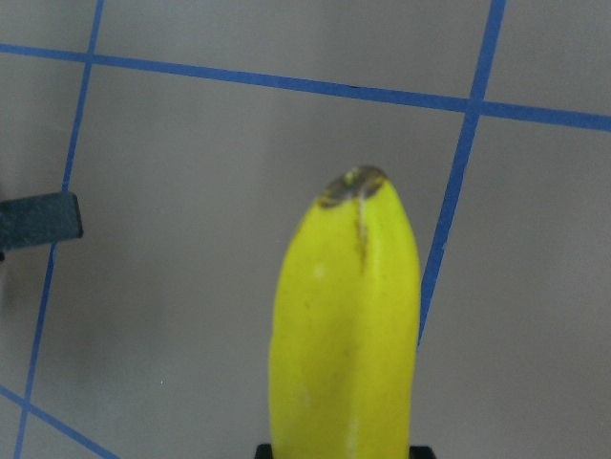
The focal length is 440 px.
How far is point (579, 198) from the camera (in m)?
0.292
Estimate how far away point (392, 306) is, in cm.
11.5
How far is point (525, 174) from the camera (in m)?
0.305
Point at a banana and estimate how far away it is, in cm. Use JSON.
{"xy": [347, 308], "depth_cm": 11.3}
